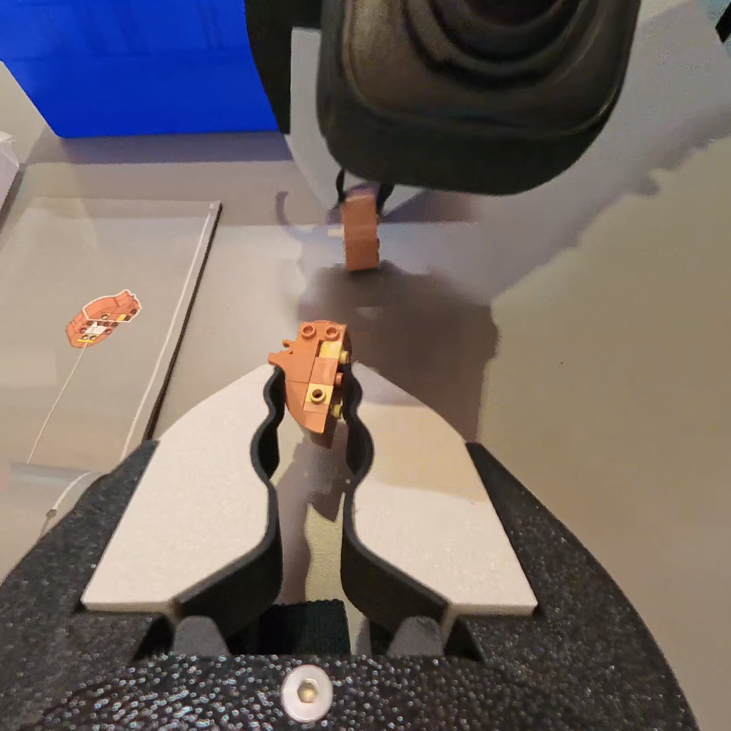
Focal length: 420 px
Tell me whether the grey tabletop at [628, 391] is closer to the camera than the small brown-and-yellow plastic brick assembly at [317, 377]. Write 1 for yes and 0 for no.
0

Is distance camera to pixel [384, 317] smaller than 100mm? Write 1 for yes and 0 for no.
0

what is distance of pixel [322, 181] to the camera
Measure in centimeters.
Somewhere near 19.6cm.

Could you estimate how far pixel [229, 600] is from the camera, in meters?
It's 0.063m away.

